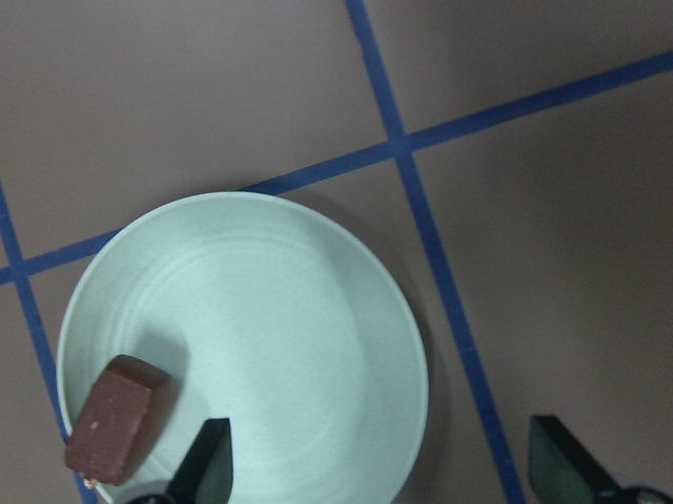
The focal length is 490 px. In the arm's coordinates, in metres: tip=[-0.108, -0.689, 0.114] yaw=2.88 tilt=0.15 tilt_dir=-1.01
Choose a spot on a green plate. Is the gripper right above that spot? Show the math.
Green plate: at (284, 330)
Going straight down, the gripper lands at: (383, 361)
Error right in the picture ≈ -0.056 m
Error up in the picture ≈ 0.015 m
Picture right, in the arm's axes = (cos(yaw), sin(yaw)) = (cos(2.88), sin(2.88)) = (-0.966, 0.259)
Picture up, in the arm's axes = (-sin(yaw), cos(yaw)) = (-0.259, -0.966)
Move = error right × picture right + error up × picture up = -0.056 × (-0.966, 0.259) + 0.015 × (-0.259, -0.966) = (0.050, -0.029) m
Goal = tip + move = (-0.108, -0.689) + (0.050, -0.029) = (-0.058, -0.718) m
Distance to move = √(0.050² + (-0.029)²) = 0.058 m
Lined up (within 0.02 m)? 0.058 ≥ 0.02, so no
